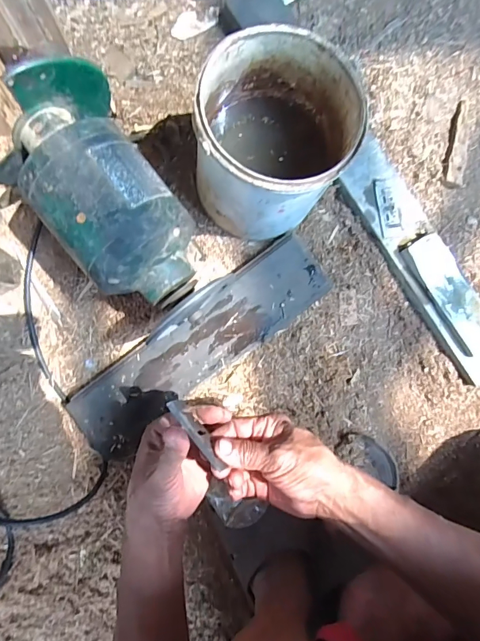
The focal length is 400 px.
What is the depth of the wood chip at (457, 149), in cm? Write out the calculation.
Endpoints: (462, 100), (451, 188)
Actual size ~ 13.8 cm
Size in pixels = sqrt((462 - 451)**2 + (188 - 100)**2) = 89 px
Depth = focal length * actual size / size in pixels = 400 * 13.8 / 89 = 62.0 cm
